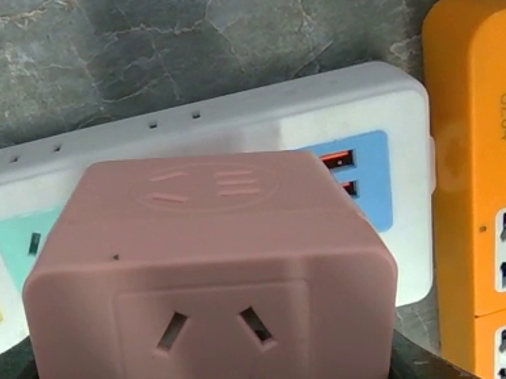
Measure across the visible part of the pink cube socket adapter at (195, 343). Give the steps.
True size ≈ 5.9 cm
Opposite edges: (35, 356), (392, 328)
Size in the image = √((392 − 35)² + (356 − 328)²) = 358 px
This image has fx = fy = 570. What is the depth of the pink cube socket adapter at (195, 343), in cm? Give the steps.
Distance = focal length × true size ÷ size in the image = 570 × 5.9 ÷ 358 = 9.4 cm
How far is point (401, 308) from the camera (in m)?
0.234
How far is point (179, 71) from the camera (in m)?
0.177
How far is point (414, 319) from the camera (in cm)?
23.8
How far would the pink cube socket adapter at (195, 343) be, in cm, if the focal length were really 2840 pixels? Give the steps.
Distance = focal length × true size ÷ size in the image = 2840 × 5.9 ÷ 358 = 46.8 cm
